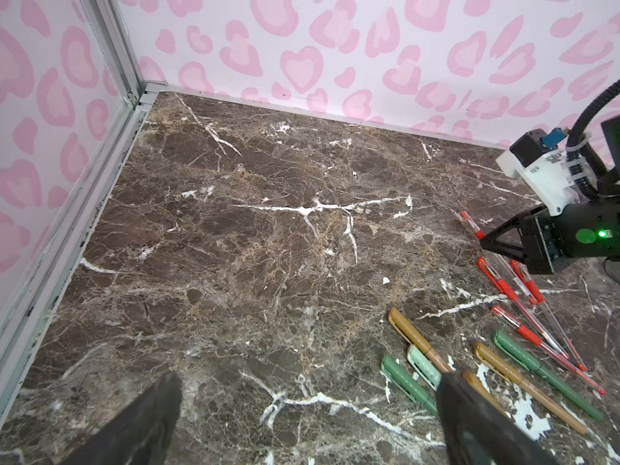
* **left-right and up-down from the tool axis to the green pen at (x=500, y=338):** 23.9 cm right / 16.8 cm down
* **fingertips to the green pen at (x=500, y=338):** 34.1 cm
